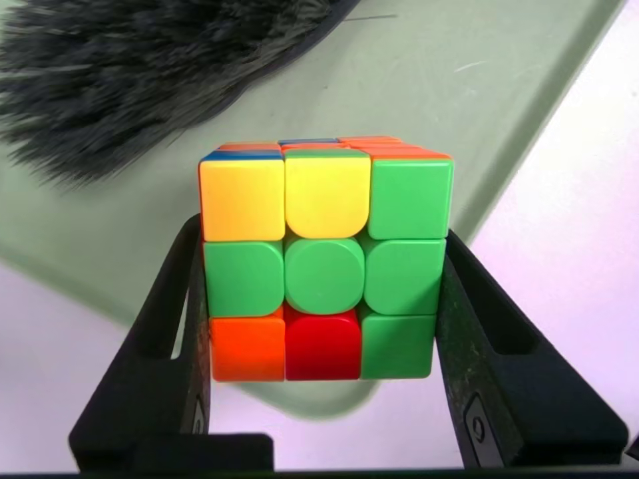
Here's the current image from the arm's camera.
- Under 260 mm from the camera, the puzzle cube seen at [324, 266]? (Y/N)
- Y
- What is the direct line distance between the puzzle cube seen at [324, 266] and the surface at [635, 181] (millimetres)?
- ~194 mm
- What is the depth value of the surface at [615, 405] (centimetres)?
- ~24.4 cm
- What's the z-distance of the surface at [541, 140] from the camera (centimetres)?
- ~21.7 cm
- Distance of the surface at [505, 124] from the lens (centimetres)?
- ~21.3 cm
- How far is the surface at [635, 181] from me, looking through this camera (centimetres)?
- ~22.2 cm
